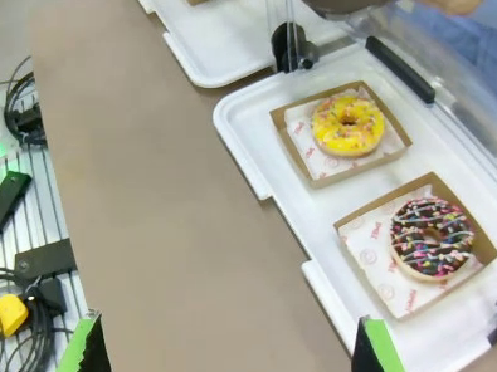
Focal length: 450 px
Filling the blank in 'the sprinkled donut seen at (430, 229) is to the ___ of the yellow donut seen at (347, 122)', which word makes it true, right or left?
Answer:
right
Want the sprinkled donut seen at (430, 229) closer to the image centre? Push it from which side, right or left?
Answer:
right
